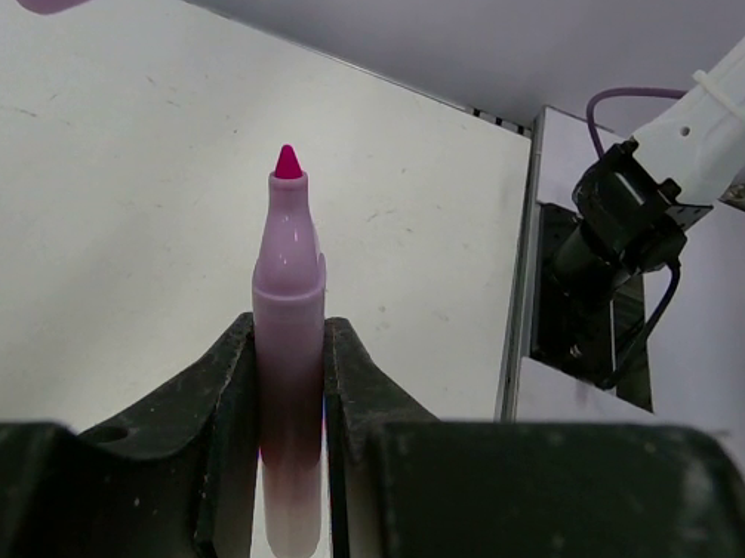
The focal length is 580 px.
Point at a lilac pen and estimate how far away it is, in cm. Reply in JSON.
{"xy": [289, 277], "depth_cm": 10.8}
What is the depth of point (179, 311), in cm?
43.3
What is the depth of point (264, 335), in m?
0.116
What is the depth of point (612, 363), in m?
0.493
